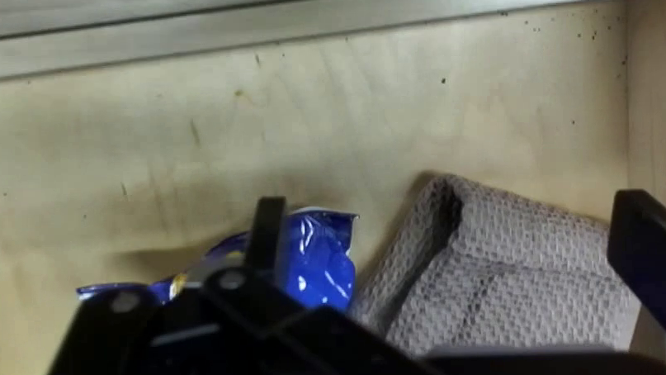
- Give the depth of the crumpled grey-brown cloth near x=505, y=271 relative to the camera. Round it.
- 11 inches.
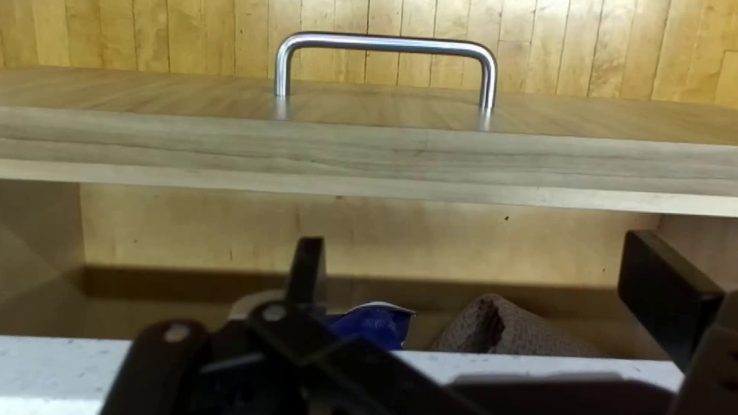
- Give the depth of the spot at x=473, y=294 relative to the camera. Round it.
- 13 inches.
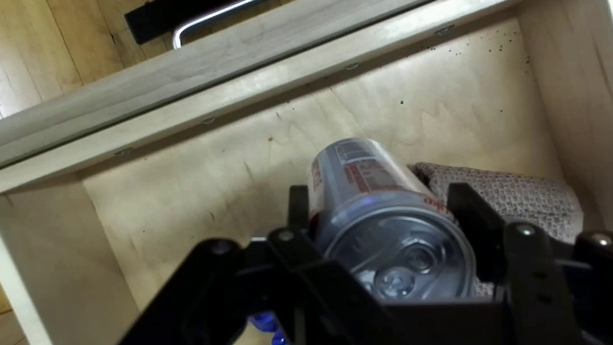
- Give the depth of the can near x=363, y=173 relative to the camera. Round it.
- 6 inches.
